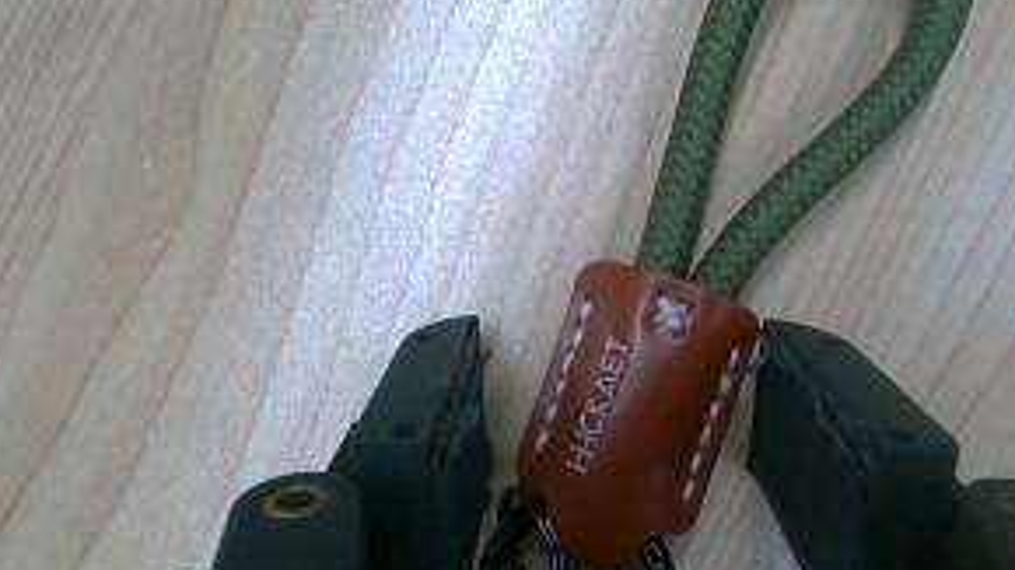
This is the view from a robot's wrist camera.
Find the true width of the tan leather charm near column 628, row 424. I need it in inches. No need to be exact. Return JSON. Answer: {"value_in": 1}
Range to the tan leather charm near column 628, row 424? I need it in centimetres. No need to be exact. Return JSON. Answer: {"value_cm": 10}
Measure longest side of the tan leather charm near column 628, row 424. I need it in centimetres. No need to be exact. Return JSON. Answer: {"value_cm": 4}
